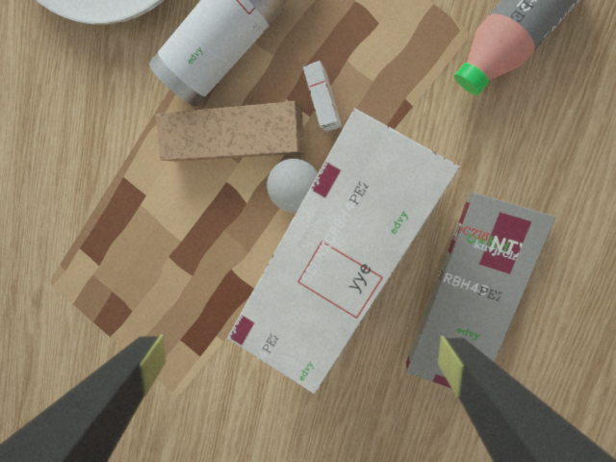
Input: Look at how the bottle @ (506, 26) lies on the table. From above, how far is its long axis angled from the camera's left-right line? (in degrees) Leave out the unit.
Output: 50
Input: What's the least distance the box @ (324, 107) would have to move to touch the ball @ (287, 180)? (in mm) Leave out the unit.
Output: 38
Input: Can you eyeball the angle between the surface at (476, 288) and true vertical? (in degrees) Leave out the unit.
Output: 90
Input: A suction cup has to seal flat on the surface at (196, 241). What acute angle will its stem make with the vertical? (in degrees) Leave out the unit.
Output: 0
